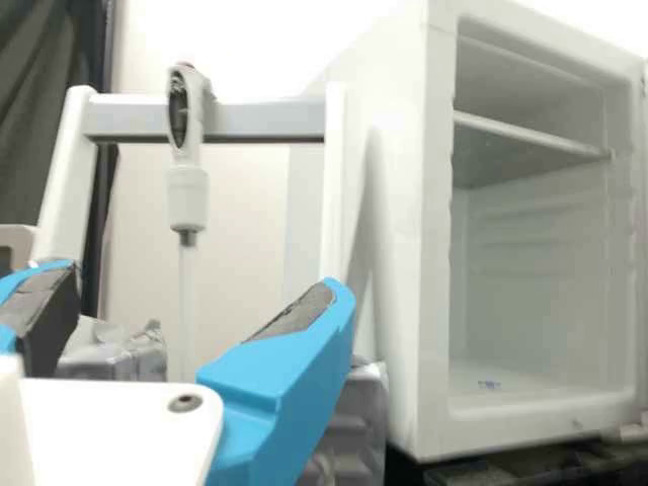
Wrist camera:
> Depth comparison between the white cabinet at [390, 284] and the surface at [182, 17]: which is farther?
That's the surface at [182, 17].
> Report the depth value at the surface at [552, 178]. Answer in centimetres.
Approximately 59.4 cm.
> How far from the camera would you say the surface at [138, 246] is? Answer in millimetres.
The surface at [138, 246] sits about 1234 mm away.
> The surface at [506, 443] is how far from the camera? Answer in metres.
Estimated at 0.409 m.
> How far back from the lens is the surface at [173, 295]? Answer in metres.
Estimated at 1.208 m.
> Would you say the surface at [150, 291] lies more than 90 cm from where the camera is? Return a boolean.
true
